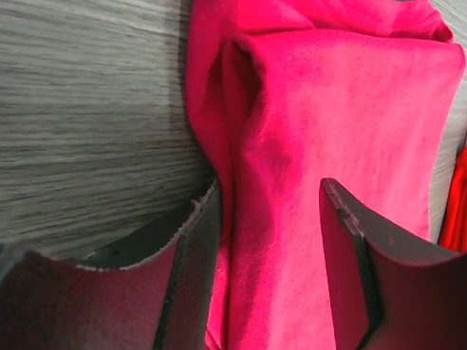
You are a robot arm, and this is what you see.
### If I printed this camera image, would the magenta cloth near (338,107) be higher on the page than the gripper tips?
yes

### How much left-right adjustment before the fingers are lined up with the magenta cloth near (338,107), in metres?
0.030 m right

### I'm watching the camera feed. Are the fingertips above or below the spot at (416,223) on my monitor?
above

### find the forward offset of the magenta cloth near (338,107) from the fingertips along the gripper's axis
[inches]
1.5 in

